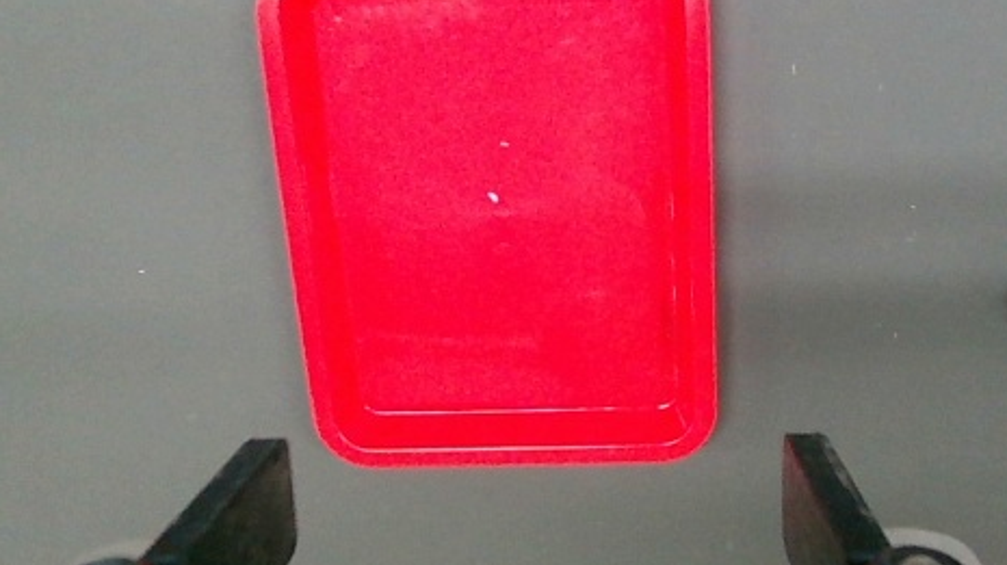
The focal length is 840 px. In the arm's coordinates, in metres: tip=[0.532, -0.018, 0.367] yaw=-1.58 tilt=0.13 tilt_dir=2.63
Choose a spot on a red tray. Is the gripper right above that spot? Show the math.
Red tray: at (492, 109)
Going straight down, the gripper lands at: (613, 155)
Gap right in the picture ≈ -0.075 m
Gap up in the picture ≈ 0.031 m
Picture right, in the arm's axes = (cos(yaw), sin(yaw)) = (cos(-1.58), sin(-1.58)) = (-0.009, -1.000)
Picture up, in the arm's axes = (-sin(yaw), cos(yaw)) = (1.000, -0.009)
Move = gap right * picture right + gap up * picture up = -0.075 * (-0.009, -1.000) + 0.031 * (1.000, -0.009) = (0.032, 0.075) m
Goal = tip + move = (0.532, -0.018) + (0.032, 0.075) = (0.564, 0.057) m
Distance to move = sqrt(0.032^2 + 0.075^2) = 0.082 m
Lined up (within 0.02 m)? 0.082 >= 0.02, so no
